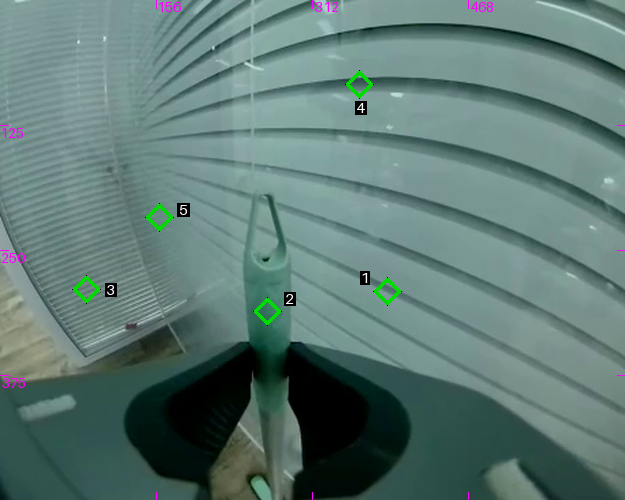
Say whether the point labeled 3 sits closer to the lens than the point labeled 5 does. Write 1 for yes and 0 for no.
0
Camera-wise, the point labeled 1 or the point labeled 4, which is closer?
The point labeled 4
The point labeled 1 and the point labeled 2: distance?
6.1 cm
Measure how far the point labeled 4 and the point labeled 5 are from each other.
40.6 cm
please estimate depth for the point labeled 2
8.7 cm
